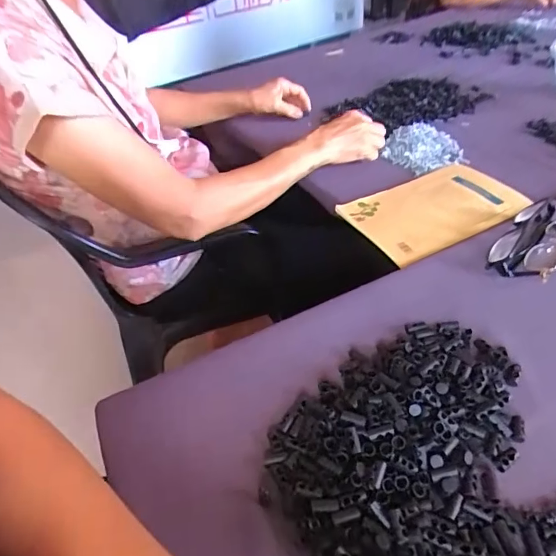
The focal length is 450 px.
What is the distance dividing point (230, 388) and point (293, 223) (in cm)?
37.3

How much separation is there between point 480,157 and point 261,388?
0.542 m

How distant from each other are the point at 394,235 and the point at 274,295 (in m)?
0.282

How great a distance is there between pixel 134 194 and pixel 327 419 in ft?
1.115

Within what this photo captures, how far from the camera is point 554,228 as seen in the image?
1.638 ft

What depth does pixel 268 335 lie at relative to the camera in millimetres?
422

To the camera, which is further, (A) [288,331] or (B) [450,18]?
(B) [450,18]

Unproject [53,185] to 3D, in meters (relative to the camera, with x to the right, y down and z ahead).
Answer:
(-0.299, -0.124, 0.600)

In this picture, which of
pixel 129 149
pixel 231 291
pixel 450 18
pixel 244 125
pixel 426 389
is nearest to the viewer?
pixel 426 389

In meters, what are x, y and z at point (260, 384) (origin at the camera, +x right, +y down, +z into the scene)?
(-0.015, 0.091, 0.383)

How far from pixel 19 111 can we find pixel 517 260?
0.536 m

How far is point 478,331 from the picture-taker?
408 millimetres

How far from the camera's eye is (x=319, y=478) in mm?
309

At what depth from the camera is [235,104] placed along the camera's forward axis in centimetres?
84.7

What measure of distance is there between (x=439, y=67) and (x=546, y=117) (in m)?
0.404

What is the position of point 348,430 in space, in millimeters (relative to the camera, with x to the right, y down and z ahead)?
(51, 111, 327)

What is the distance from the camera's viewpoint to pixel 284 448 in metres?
0.336

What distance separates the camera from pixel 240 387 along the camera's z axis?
0.382 m

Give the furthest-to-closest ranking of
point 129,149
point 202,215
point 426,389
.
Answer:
point 202,215
point 129,149
point 426,389

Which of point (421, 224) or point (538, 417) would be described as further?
point (421, 224)

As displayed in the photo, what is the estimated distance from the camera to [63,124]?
0.481 m

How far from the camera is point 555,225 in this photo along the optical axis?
19.78 inches

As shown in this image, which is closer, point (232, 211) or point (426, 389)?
point (426, 389)
